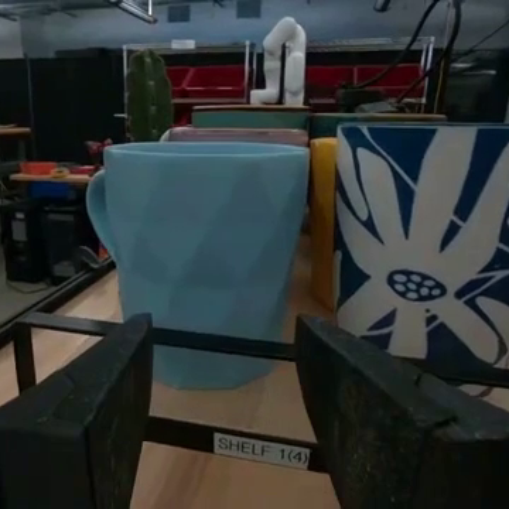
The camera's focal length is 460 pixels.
[request] In the end effector's frame, what is the left/right and up/down move toward the blue mug seen at <208, 255>?
[reply] 0.004 metres to the left; 0.001 metres up
[request] Vertical misalignment, gripper frame, to the flower-patterned white mug seen at <455, 241>: how much and which way?
[reply] 0.011 metres up
[request] Could you tell me how far to the left or right the flower-patterned white mug seen at <455, 241> is from the fingers?
a: 0.074 metres to the left
b: 0.074 metres to the right
[reply] b
